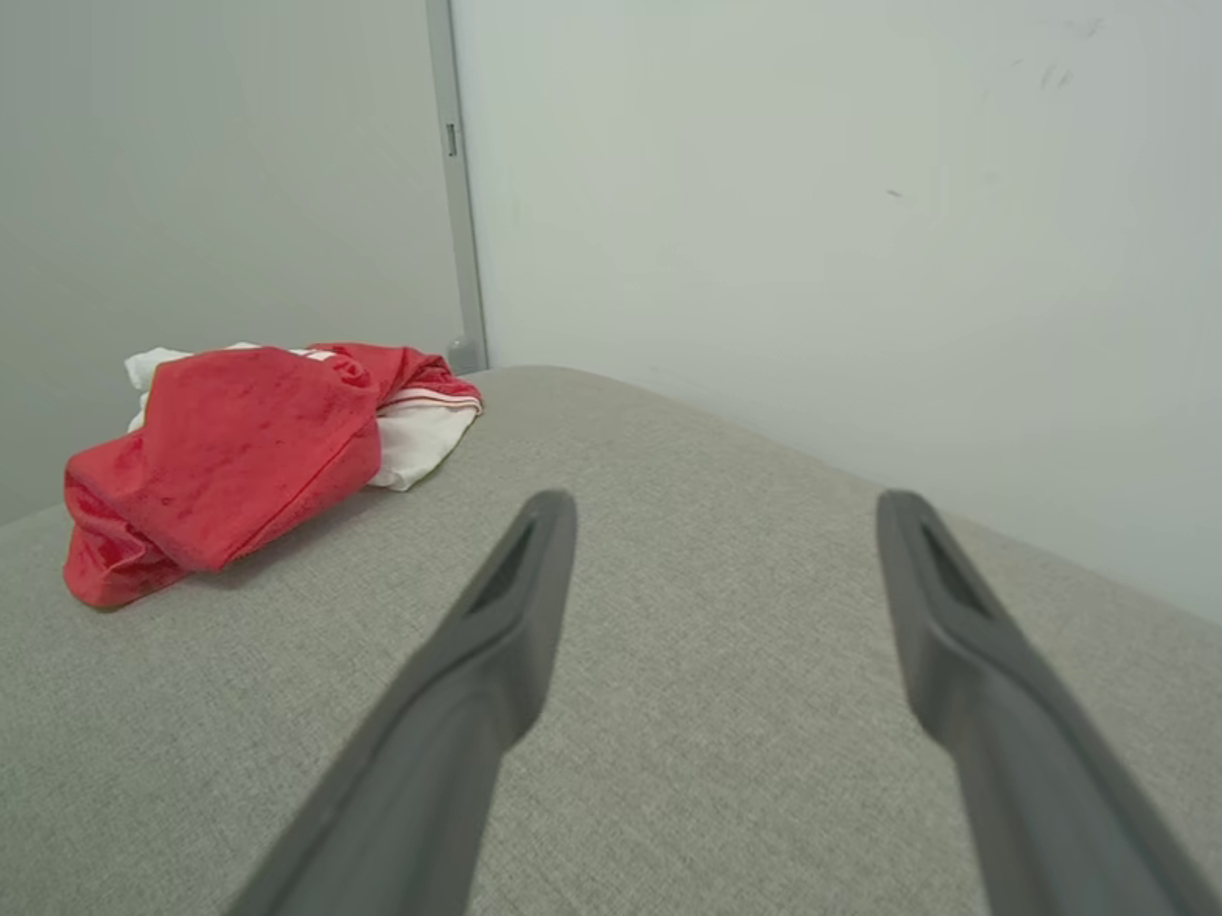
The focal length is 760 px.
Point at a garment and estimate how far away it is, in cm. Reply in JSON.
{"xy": [241, 445], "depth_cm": 39.2}
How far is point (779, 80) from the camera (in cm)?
63.9
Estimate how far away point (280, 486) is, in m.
0.393
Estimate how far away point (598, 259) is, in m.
0.865
